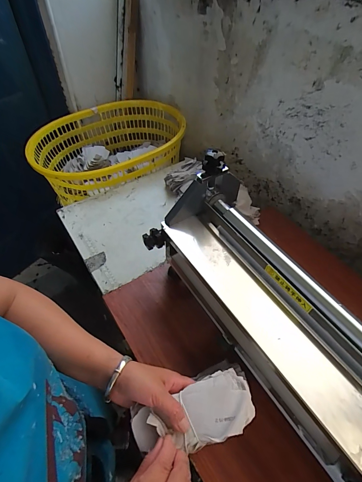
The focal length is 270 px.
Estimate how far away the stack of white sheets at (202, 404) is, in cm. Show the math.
Endpoints: (136, 443), (251, 394)
True size: about 16.6 cm
Size in the image = sqrt((251 - 136)^2 + (443 - 394)^2) = 125 px
Distance = focal length * true size / size in the image = 270 * 16.6 / 125 = 35.9 cm
